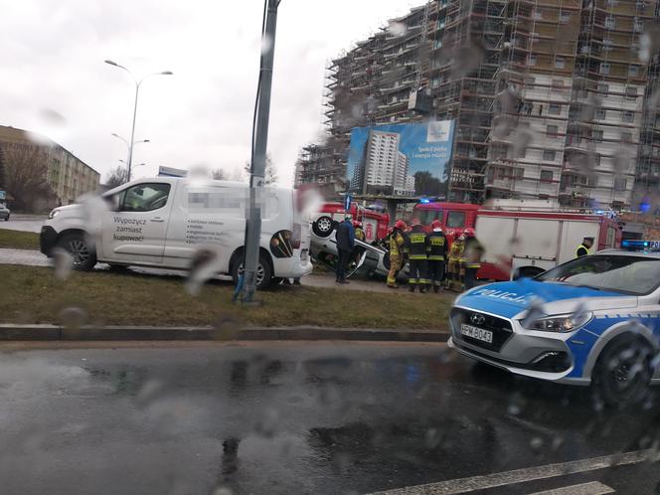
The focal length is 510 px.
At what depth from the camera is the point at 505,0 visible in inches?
350

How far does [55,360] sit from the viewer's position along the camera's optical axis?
4.78 metres

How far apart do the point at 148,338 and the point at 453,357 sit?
3.72m

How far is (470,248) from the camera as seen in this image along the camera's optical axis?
12.5 metres

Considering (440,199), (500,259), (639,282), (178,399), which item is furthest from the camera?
(440,199)

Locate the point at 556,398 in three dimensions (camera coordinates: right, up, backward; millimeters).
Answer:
(2193, -1460, -4957)

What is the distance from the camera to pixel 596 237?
14242mm

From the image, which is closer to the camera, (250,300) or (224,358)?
(224,358)

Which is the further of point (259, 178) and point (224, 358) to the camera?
point (259, 178)

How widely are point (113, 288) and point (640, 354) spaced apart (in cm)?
662

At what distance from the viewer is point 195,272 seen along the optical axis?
28.2ft

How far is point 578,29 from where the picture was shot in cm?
653

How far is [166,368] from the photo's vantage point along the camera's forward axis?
4855mm

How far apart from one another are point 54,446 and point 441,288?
10.6m

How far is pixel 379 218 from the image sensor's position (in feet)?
68.3

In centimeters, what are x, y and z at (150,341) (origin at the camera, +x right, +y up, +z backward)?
(-205, -107, -583)

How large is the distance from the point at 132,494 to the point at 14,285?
17.8 feet

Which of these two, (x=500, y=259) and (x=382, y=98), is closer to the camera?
(x=382, y=98)

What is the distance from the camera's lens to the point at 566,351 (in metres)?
4.56

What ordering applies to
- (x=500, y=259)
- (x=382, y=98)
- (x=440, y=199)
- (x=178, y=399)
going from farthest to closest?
(x=440, y=199) > (x=500, y=259) > (x=382, y=98) > (x=178, y=399)

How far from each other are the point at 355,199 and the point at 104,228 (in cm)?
1342

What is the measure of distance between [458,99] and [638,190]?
14.0ft

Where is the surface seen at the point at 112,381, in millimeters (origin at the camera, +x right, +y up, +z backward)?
(-1832, -1128, -4312)
